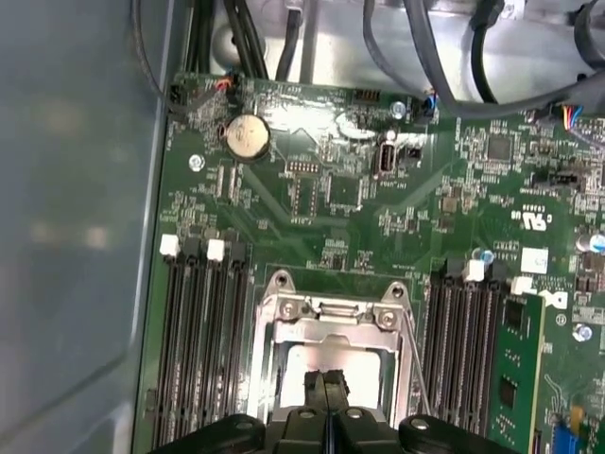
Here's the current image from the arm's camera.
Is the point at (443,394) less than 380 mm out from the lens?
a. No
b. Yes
b
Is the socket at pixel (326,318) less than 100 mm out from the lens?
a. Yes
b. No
b
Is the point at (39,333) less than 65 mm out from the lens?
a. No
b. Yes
a
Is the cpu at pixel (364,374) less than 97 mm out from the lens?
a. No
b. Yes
a
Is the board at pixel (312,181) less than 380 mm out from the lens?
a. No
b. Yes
b
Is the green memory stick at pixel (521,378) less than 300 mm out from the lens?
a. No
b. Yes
b
